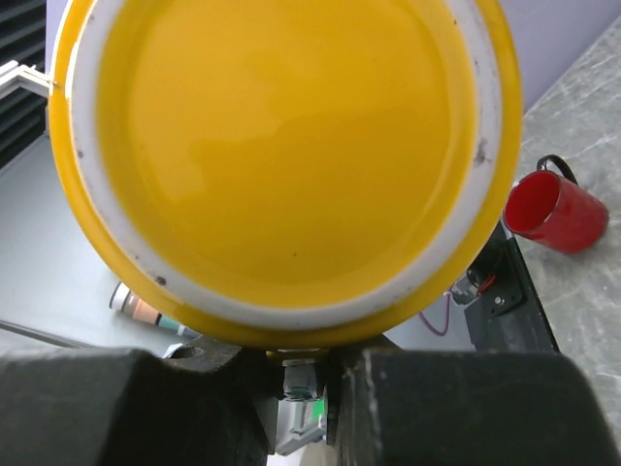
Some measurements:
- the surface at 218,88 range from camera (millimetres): 71
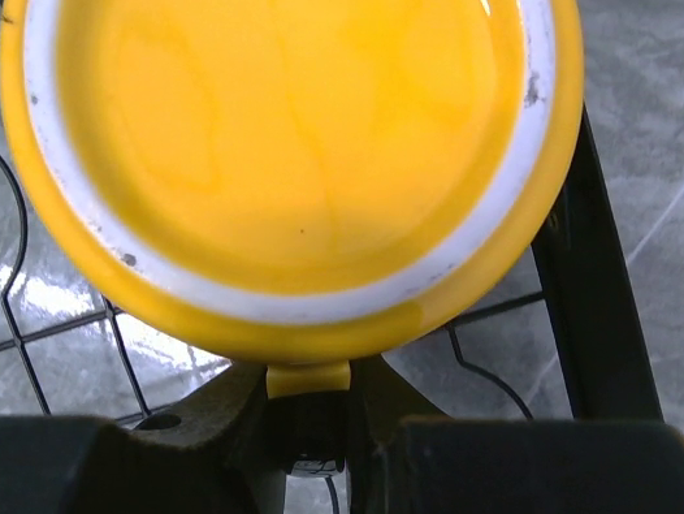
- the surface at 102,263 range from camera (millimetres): 85
